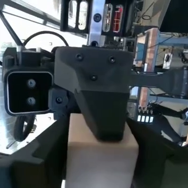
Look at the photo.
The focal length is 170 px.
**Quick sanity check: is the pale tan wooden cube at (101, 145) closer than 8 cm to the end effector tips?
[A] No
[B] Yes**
[B]

